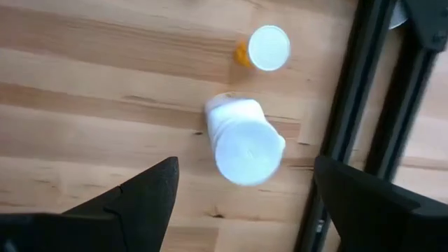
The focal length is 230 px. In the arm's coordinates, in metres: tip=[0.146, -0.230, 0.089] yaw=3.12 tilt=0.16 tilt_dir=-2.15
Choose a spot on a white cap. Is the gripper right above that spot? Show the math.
White cap: pixel (265, 49)
Where the gripper would land: (245, 153)
Offset right in the image ≈ 0.015 m
Offset up in the image ≈ 0.058 m
Image right, in the arm's axes = (cos(yaw), sin(yaw)) = (cos(3.12), sin(3.12)) = (-1.000, 0.022)
Image up, in the arm's axes = (-sin(yaw), cos(yaw)) = (-0.022, -1.000)
Move = offset right × image right + offset up × image up = 0.015 × (-1.000, 0.022) + 0.058 × (-0.022, -1.000) = (-0.016, -0.058) m
New position = tip + move = (0.146, -0.230) + (-0.016, -0.058) = (0.130, -0.288) m
Distance to move = √((-0.016)² + (-0.058)²) = 0.060 m
Lined up (within 0.02 m)? 0.060 ≥ 0.02, so no
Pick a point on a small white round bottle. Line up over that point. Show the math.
Small white round bottle: pixel (244, 143)
Where the gripper would land: (245, 153)
Offset right in the image ≈ 0.000 m
Offset up in the image ≈ 0.006 m
Image right, in the arm's axes = (cos(yaw), sin(yaw)) = (cos(3.12), sin(3.12)) = (-1.000, 0.022)
Image up, in the arm's axes = (-sin(yaw), cos(yaw)) = (-0.022, -1.000)
Move = offset right × image right + offset up × image up = 0.000 × (-1.000, 0.022) + 0.006 × (-0.022, -1.000) = (0.000, -0.006) m
New position = tip + move = (0.146, -0.230) + (0.000, -0.006) = (0.146, -0.236) m
Distance to move = √(0.000² + (-0.006)²) = 0.006 m
Lined up before moving (within 0.02 m)? 0.006 < 0.02, so yes
